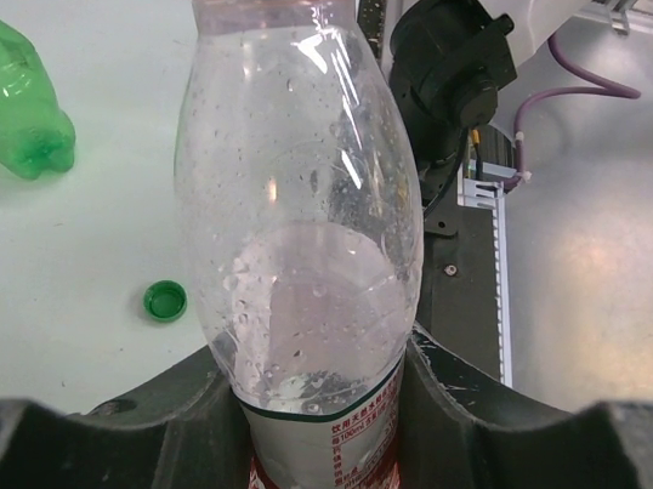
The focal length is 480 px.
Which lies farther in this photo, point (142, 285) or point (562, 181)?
point (562, 181)

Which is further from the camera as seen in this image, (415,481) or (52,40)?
(52,40)

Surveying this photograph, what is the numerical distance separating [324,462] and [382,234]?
2.04 inches

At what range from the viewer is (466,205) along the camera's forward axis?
439mm

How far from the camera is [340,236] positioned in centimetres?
9.0

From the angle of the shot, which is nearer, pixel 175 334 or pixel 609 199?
pixel 175 334

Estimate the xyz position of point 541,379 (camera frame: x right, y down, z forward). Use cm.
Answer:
(17.4, 10.9, 37.5)

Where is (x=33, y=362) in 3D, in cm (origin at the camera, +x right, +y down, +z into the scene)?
(-20.4, 8.2, 32.7)

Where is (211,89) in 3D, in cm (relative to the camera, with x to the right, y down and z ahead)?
(-2.1, -2.8, 8.7)

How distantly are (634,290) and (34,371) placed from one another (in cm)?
49.7

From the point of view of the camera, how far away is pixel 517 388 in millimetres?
369

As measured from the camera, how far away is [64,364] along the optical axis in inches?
12.96

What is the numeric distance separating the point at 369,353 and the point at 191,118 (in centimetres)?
5.8

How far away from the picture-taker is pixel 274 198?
0.088 meters

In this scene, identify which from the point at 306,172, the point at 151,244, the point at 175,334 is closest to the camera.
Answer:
the point at 306,172

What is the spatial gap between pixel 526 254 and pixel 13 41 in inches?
16.55

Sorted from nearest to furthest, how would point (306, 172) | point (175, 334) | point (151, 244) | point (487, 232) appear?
point (306, 172)
point (175, 334)
point (151, 244)
point (487, 232)

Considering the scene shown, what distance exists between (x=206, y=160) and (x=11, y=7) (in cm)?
51.6

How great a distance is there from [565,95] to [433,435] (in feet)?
1.801

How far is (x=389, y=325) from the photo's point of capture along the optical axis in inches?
3.91

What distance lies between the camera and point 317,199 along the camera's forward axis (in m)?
0.089

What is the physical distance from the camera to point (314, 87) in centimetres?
8.6

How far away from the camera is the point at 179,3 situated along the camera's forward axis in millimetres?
504
